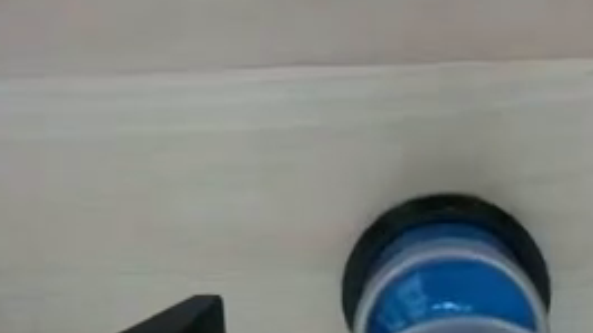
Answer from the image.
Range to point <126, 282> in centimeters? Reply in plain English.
Roughly 17.7 cm.

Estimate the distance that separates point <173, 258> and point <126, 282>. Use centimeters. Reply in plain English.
They're about 1.3 cm apart.

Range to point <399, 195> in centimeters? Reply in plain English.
Estimated at 16.3 cm.

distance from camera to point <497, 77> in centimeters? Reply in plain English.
Its depth is about 15.6 cm.

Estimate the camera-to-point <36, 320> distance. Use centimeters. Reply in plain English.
It's 18.2 cm away.

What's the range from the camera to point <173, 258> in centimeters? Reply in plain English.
17.4 cm, roughly.

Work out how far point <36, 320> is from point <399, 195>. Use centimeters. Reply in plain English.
That's roughly 9.4 cm.

